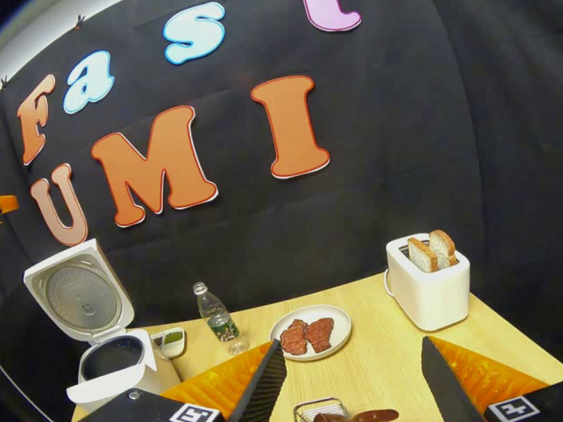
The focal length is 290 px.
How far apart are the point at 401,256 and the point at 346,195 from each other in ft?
0.952

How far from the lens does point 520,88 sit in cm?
48.4

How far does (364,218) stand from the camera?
0.806 metres

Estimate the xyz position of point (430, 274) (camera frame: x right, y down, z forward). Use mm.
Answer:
(269, 134, 456)

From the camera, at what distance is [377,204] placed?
2.606 ft

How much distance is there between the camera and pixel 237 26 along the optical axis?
25.77 inches

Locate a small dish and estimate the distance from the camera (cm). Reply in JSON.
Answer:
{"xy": [170, 341], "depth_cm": 74.1}

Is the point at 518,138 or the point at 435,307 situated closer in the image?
the point at 435,307

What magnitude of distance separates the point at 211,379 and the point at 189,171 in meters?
0.727

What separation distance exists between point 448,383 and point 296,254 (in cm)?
75.5

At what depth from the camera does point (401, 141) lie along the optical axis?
2.437 ft

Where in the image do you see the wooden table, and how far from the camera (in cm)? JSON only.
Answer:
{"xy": [389, 372], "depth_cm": 42.6}

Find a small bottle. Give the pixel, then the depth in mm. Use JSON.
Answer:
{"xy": [216, 317], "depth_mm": 604}

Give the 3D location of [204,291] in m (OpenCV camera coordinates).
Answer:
(-0.179, 0.200, 0.603)

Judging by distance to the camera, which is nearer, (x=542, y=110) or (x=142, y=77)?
(x=542, y=110)

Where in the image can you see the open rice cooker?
(112, 367)

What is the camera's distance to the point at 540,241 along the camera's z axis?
1.764ft

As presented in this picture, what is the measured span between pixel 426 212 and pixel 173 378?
2.858 feet

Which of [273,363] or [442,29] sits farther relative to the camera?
[442,29]

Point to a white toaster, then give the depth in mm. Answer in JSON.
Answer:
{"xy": [428, 283], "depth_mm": 452}

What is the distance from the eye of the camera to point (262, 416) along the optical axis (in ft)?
0.299

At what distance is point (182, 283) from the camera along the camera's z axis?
0.860 m
